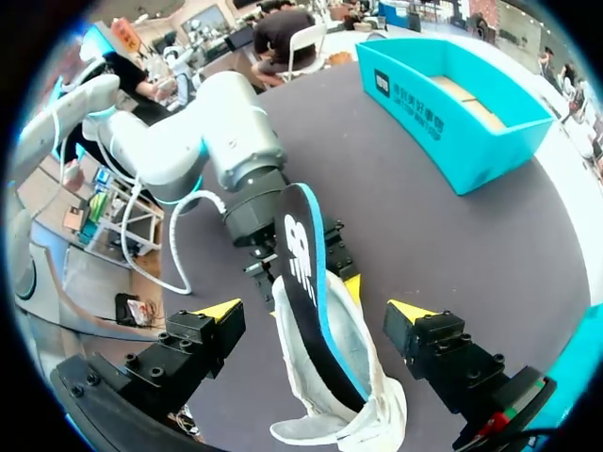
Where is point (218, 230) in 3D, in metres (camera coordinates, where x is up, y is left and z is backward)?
(0.003, 0.195, -0.364)

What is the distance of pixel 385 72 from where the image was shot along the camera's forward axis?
0.870ft

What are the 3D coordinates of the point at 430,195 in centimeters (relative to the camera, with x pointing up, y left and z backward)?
(5.7, -18.2, -27.4)

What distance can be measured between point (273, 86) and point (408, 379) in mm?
2182

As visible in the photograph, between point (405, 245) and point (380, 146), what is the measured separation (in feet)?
0.628

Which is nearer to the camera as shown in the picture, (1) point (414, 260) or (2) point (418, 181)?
(1) point (414, 260)

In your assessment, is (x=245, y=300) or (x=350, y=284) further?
(x=245, y=300)

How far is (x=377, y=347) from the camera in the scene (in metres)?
0.221

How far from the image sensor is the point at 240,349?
0.266m

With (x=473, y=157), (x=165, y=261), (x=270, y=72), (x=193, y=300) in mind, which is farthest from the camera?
(x=270, y=72)

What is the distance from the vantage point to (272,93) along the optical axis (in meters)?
0.517

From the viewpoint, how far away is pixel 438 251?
0.242 m

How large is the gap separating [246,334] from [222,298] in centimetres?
7.8

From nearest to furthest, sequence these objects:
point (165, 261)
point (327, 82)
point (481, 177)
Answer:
point (481, 177) < point (165, 261) < point (327, 82)

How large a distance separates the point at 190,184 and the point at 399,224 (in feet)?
1.030

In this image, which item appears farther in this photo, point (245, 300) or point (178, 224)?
point (178, 224)

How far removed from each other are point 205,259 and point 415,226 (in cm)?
37.9

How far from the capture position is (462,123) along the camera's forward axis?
0.173 metres

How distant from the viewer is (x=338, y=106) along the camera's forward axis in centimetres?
40.3

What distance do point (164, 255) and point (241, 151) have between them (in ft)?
1.281

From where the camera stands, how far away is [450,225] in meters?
0.248

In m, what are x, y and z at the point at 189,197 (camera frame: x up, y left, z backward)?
(0.046, 0.169, -0.227)

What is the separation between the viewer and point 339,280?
0.194 meters
